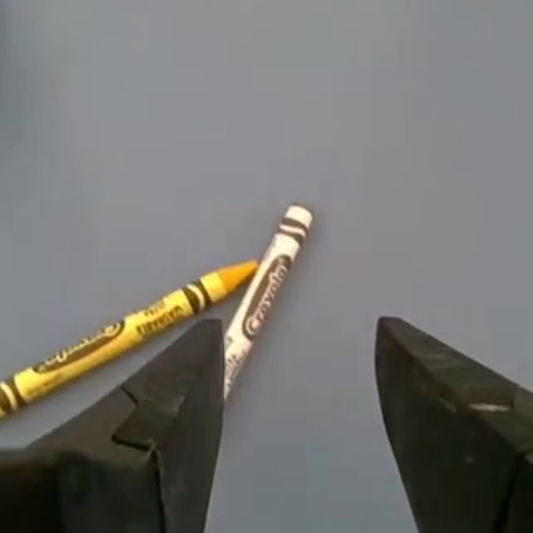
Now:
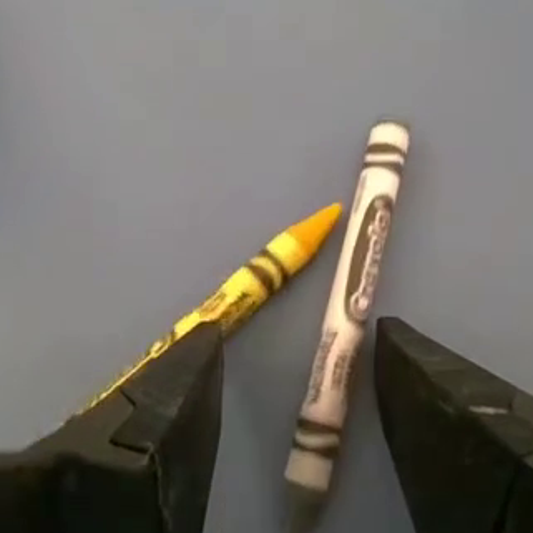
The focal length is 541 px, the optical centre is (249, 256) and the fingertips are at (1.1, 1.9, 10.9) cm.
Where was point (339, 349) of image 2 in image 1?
[231, 352]
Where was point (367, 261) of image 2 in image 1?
[264, 296]
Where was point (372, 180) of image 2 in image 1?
[280, 243]
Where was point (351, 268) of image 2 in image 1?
[252, 300]
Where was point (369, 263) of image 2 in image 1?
[265, 298]
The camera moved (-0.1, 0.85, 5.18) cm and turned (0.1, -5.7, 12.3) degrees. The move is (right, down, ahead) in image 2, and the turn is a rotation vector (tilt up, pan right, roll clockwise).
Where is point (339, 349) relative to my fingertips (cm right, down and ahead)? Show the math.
In image 1: (231, 352)
Lens distortion: small
With the camera's turn undone = (231, 352) rotated by (-0.1, 5.7, -12.3) degrees = (306, 349)
Shift in x = 306 - 339 = -33 px
Pixels from centre = 306 - 249 = 57 px
Depth = (focal length · move right - pixels from centre · move ahead) / shift = (541 · (-0.1) - 57 · 5.18) / (-33) = (-54.1 - 295.26) / (-33) = -349.36 / (-33) = 10.6 cm
Right of the camera = (x - centre x) · depth / focal length = (339 - 249) · 10.6 / 541 = 1.8 cm
Down from the camera = (y - centre y) · depth / focal length = (349 - 256) · 10.6 / 541 = 1.8 cm
From the fingertips = (right, down, depth) - fingertips = (1.8, 1.8, 10.6) - (1.1, 1.9, 10.9) = (0.7, -0.1, -0.3) cm
Would the fingertips close on that exact spot? yes
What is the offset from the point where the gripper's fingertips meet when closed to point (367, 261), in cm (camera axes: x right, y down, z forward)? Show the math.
In image 1: (264, 296)
Lens distortion: small
With the camera's turn undone = (264, 296) rotated by (-0.1, 5.7, -12.3) degrees = (326, 287)
Shift in x = 326 - 367 = -41 px
Pixels from centre = 326 - 249 = 77 px
Depth = (focal length · move right - pixels from centre · move ahead) / shift = (541 · (-0.1) - 77 · 5.18) / (-41) = (-54.1 - 398.86) / (-41) = -452.96 / (-41) = 11.0 cm
Right of the camera = (x - centre x) · depth / focal length = (367 - 249) · 11.0 / 541 = 2.4 cm
Down from the camera = (y - centre y) · depth / focal length = (261 - 256) · 11.0 / 541 = 0.1 cm
From the fingertips = (right, down, depth) - fingertips = (2.4, 0.1, 11.0) - (1.1, 1.9, 10.9) = (1.3, -1.8, 0.1) cm
Would the fingertips close on that exact spot? maybe
